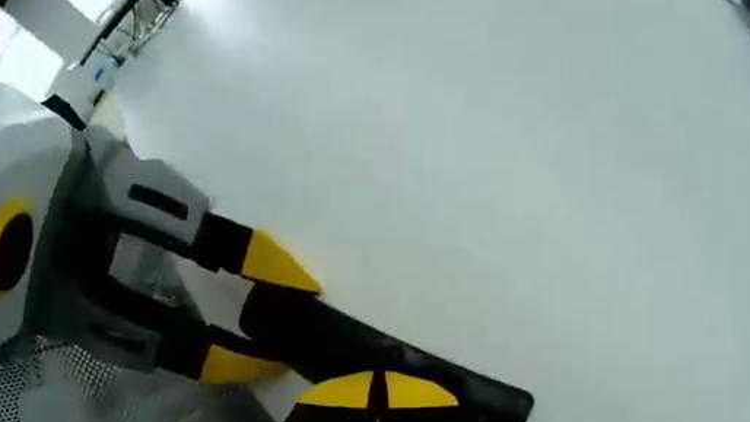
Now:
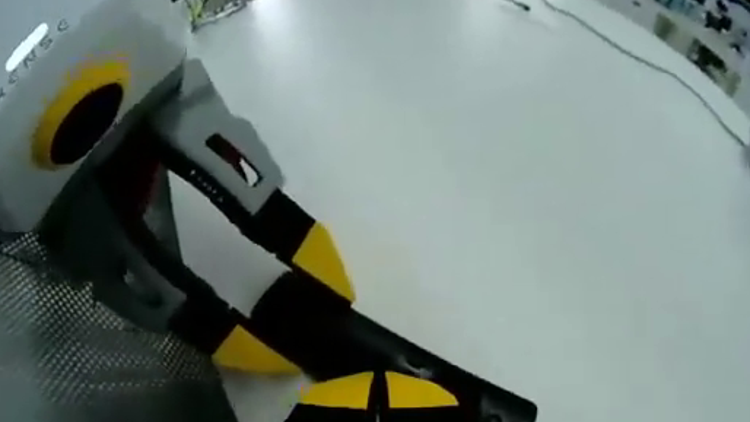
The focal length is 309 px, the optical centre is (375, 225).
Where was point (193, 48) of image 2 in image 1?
[139, 73]
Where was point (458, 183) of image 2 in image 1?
[434, 114]
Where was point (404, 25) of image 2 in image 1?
out of view
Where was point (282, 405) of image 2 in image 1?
hidden
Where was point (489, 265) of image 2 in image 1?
[490, 197]
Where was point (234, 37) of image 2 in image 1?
[174, 43]
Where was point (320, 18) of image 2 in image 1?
out of view
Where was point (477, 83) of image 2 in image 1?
out of view
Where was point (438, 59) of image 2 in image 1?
out of view
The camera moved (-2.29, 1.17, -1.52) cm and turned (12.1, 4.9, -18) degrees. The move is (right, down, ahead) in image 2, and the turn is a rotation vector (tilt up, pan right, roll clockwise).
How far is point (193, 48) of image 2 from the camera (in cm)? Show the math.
In image 1: (139, 73)
Lens distortion: too large to triangulate
Depth ≈ 42.5 cm
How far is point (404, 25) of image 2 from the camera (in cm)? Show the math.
In image 1: out of view, so can't triangulate
Depth ≈ 36.9 cm
